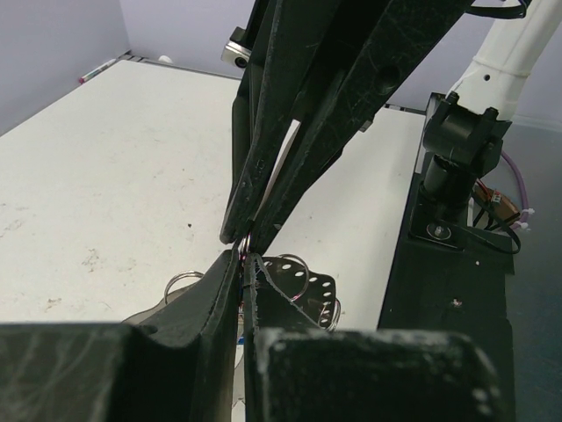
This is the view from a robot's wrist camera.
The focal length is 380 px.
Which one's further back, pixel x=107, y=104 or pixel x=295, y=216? Seen from the camera, of pixel x=107, y=104 and pixel x=295, y=216 the further one is pixel x=107, y=104.
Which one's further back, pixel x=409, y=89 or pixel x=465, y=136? Seen from the camera, of pixel x=409, y=89 and pixel x=465, y=136 the further one is pixel x=409, y=89.
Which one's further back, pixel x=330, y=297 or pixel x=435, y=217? Seen from the camera, of pixel x=330, y=297 and pixel x=435, y=217 the further one is pixel x=435, y=217.
